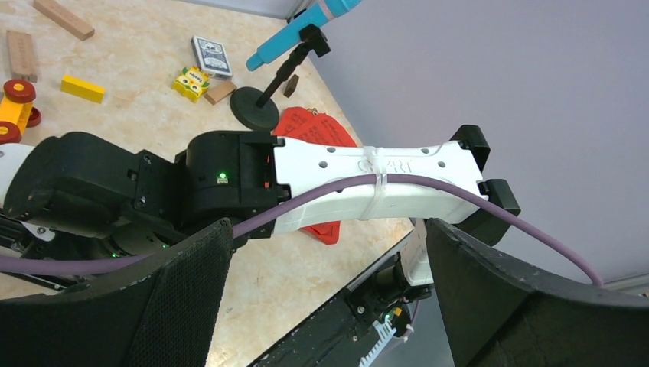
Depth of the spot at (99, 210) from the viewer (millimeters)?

212 millimeters

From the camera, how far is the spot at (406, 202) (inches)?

10.9 inches

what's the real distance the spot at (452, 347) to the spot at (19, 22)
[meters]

0.684 meters

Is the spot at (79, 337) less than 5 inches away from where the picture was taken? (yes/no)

yes

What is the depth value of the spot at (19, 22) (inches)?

18.9 inches

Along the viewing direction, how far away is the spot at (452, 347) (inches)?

4.6 inches

